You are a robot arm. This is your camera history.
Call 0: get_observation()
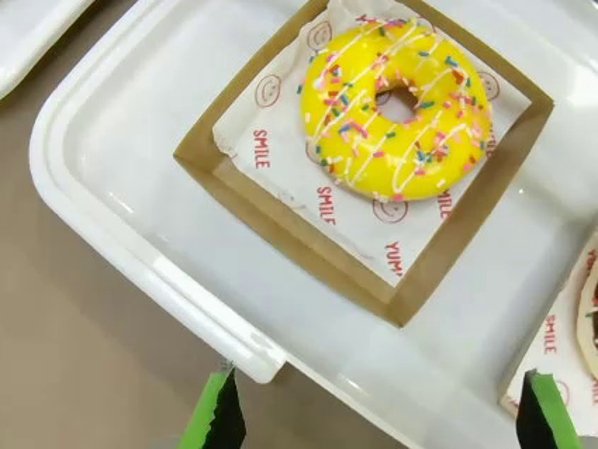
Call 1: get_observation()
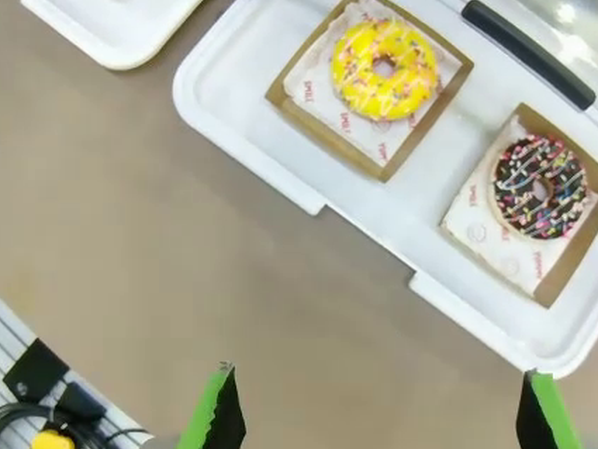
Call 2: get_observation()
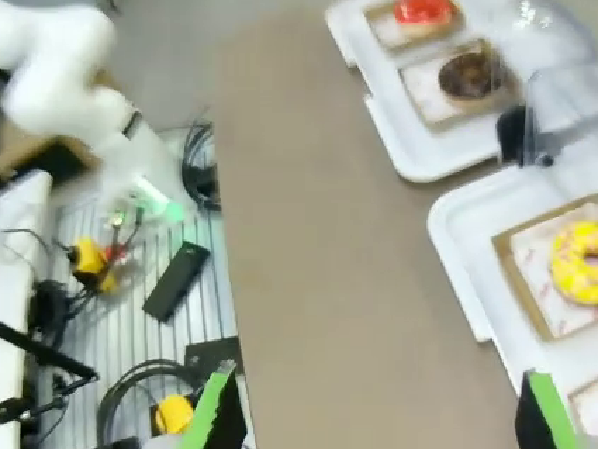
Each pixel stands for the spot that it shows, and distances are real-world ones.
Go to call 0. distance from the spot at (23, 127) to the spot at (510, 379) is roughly 0.300m
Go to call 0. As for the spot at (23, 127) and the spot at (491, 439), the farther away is the spot at (23, 127).
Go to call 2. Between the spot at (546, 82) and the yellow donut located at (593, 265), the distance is 0.188m.
